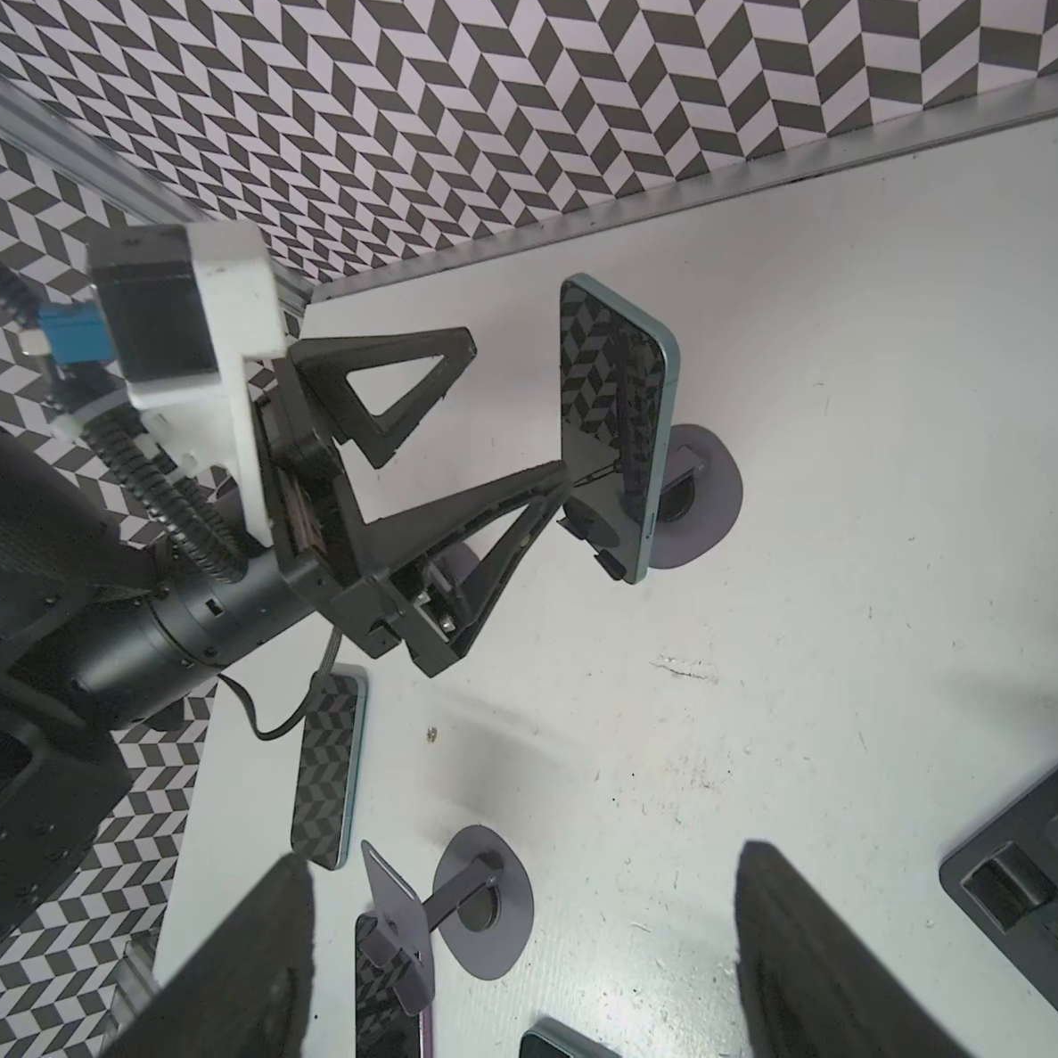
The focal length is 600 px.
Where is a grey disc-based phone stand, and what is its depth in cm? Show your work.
Pixel: (480, 904)
Endpoints: (369, 931), (533, 907)
Apparent size = √((533 - 369)² + (931 - 907)²) = 166 px
True size ≈ 10.2 cm
Depth = focal length · true size / apparent size = 600 · 10.2 / 166 = 36.9 cm
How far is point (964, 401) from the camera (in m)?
0.296
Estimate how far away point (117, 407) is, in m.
0.176
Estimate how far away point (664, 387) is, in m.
0.245
